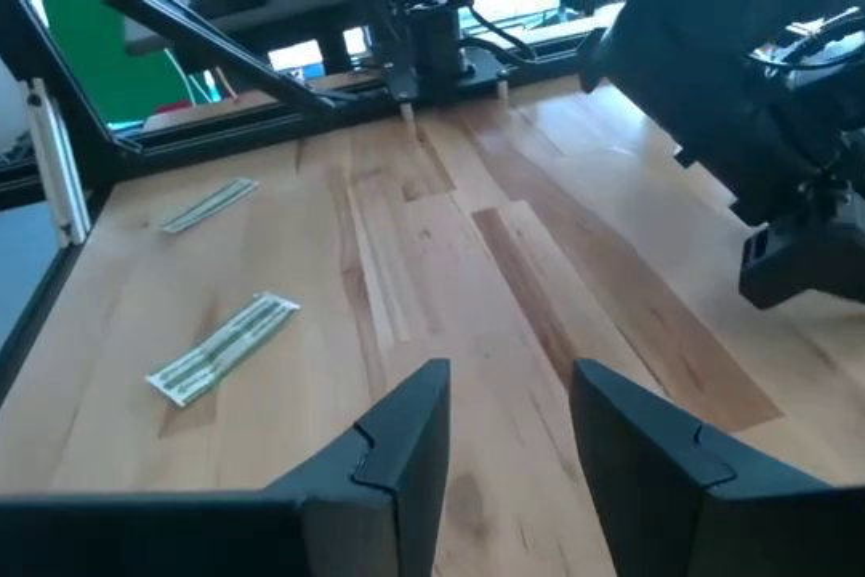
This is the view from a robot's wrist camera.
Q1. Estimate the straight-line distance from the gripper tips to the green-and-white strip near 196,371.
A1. 0.264 m

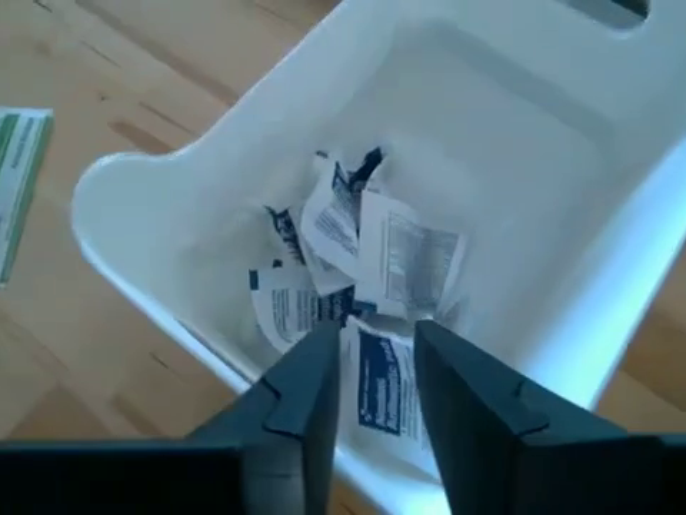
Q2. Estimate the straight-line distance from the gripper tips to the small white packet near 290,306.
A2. 0.079 m

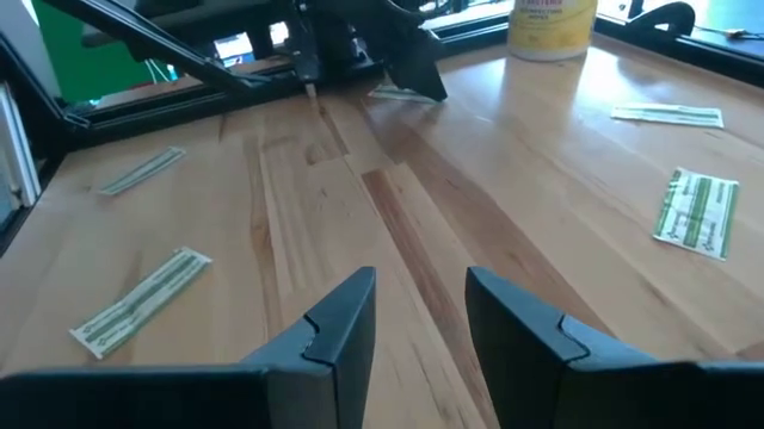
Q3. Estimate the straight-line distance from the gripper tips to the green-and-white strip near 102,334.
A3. 0.253 m

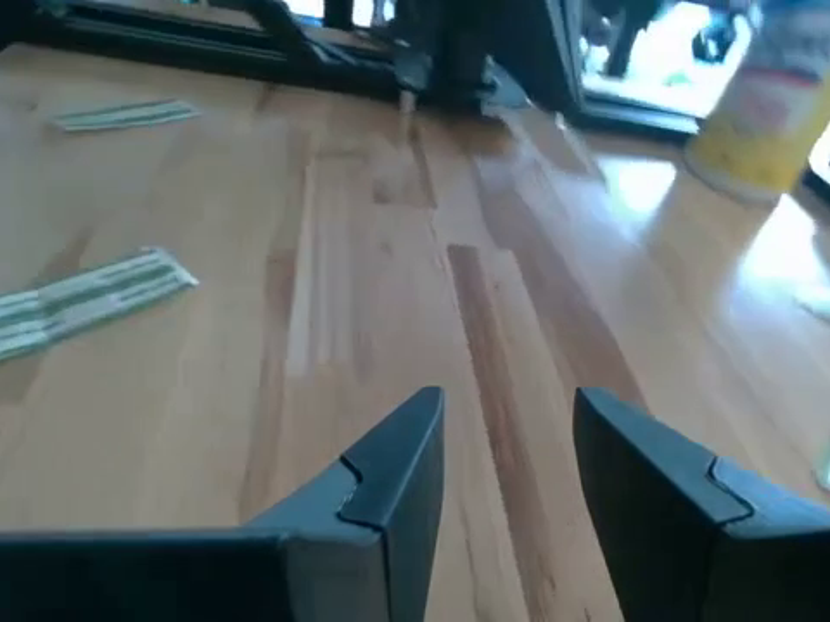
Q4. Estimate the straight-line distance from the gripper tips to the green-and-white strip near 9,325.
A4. 0.235 m

